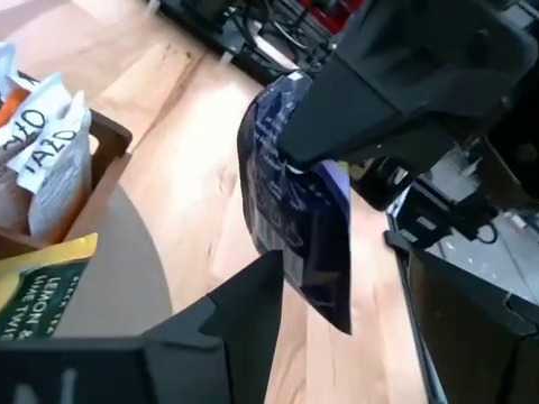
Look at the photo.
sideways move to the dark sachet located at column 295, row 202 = left: 16 millimeters
